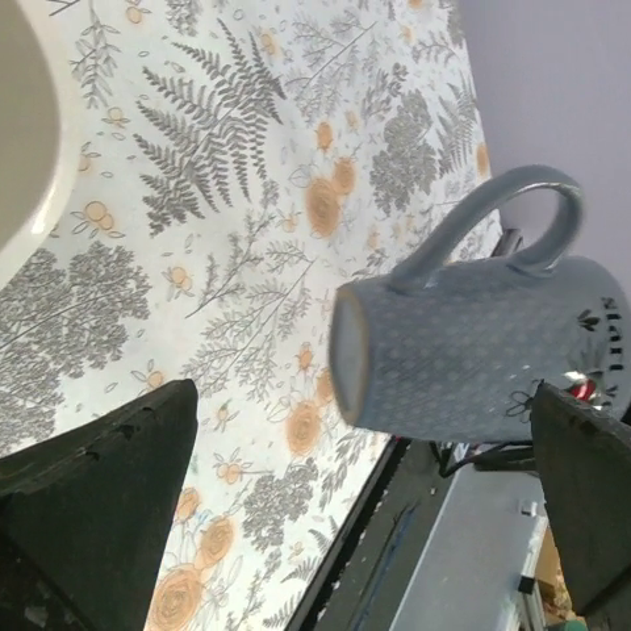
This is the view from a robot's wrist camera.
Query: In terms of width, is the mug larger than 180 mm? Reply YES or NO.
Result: NO.
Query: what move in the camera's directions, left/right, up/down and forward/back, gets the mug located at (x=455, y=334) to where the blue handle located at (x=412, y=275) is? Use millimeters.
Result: 12 mm left / 18 mm up / 5 mm forward.
